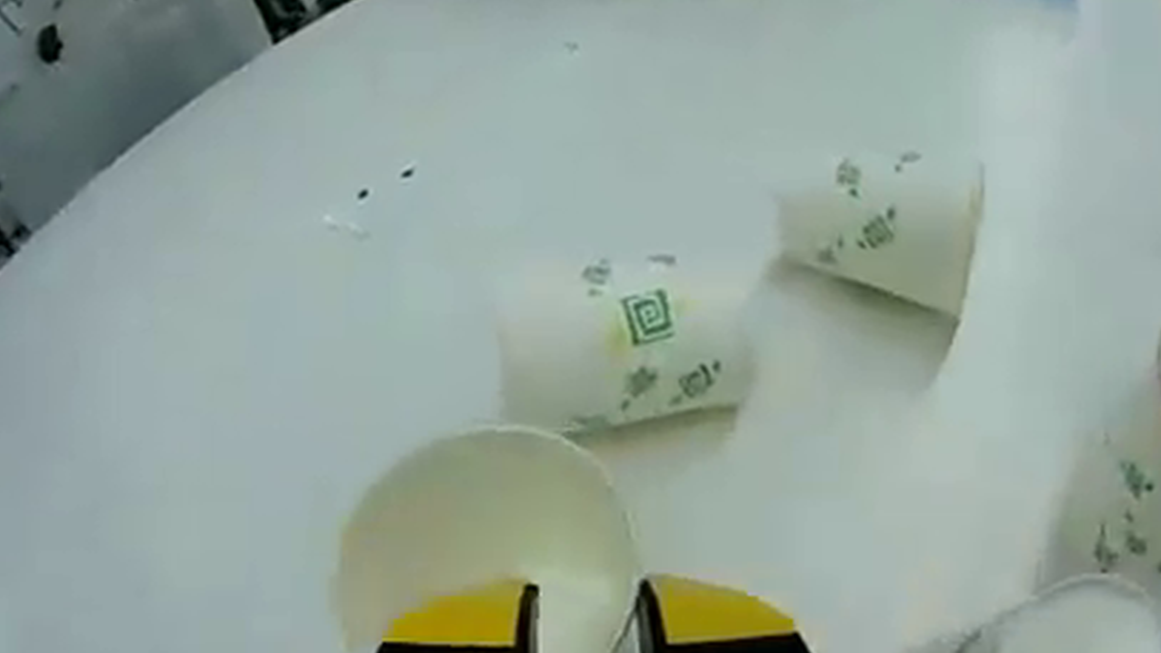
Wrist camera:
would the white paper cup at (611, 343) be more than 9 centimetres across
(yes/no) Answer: No
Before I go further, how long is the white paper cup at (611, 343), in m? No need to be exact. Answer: 0.08 metres
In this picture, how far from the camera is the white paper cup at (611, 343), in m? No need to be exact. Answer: 0.20 metres
